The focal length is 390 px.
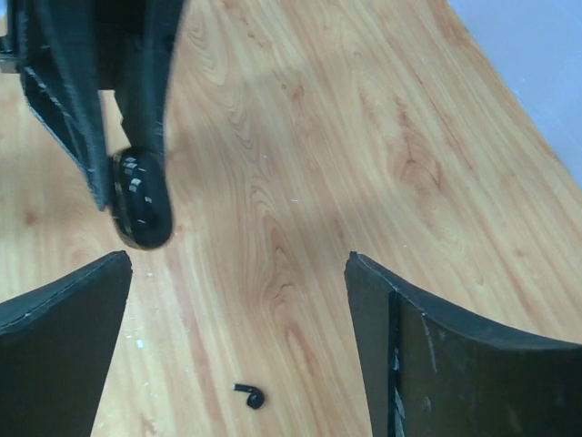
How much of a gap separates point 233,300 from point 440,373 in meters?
0.335

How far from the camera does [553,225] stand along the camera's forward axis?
0.436 m

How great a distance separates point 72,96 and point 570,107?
0.475 m

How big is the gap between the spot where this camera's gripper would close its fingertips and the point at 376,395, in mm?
66

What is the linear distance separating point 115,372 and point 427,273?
1.071 feet

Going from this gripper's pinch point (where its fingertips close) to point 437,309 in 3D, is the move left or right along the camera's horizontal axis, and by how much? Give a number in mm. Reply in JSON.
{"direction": "right", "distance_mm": 55}

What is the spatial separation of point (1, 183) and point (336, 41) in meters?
0.459

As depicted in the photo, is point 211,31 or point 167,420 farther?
point 211,31

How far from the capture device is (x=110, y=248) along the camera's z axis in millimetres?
410

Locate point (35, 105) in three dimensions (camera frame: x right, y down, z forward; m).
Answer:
(-0.138, -0.061, 0.197)

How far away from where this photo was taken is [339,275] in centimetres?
40.8

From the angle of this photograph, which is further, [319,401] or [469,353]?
[319,401]

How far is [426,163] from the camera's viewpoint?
458mm

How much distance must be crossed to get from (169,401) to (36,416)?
0.312 meters

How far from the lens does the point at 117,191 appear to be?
7.23 inches

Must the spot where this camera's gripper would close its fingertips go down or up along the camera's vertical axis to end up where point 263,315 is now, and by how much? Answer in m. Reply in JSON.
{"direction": "down", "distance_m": 0.080}

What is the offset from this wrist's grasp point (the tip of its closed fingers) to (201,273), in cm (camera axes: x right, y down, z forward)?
(-7.3, 4.1, 25.6)

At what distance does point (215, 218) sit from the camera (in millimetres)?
426

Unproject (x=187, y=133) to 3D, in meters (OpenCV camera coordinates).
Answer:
(-0.126, -0.104, 0.464)

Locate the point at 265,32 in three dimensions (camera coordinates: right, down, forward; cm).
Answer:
(-3.6, -25.2, 52.5)

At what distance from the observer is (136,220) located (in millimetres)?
182

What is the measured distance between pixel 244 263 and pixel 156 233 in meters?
0.229

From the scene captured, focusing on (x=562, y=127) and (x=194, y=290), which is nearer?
(x=194, y=290)

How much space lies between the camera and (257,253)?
0.414 meters

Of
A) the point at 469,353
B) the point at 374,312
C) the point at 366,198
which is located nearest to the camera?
the point at 469,353

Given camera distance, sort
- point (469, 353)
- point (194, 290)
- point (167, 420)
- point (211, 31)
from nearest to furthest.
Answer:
point (469, 353) < point (167, 420) < point (194, 290) < point (211, 31)

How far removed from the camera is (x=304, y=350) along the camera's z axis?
0.381 metres
